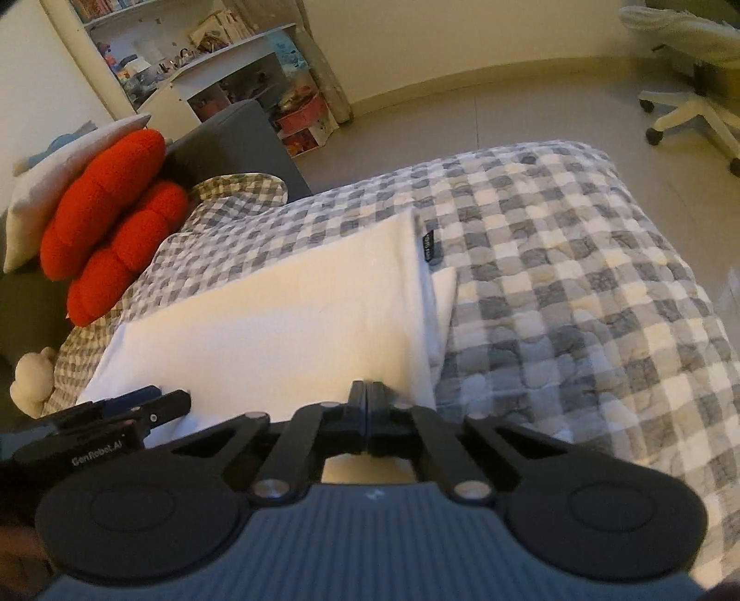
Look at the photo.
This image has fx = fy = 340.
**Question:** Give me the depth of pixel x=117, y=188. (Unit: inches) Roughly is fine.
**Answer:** 18 inches

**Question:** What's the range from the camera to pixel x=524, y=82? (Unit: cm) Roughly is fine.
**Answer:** 145 centimetres

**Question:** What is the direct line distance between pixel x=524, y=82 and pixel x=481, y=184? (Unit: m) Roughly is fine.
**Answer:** 1.78 metres

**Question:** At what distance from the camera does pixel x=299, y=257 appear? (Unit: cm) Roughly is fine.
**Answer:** 27 centimetres

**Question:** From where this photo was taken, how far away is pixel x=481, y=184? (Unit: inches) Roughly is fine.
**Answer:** 11 inches

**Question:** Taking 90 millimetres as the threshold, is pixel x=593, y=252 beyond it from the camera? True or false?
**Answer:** True

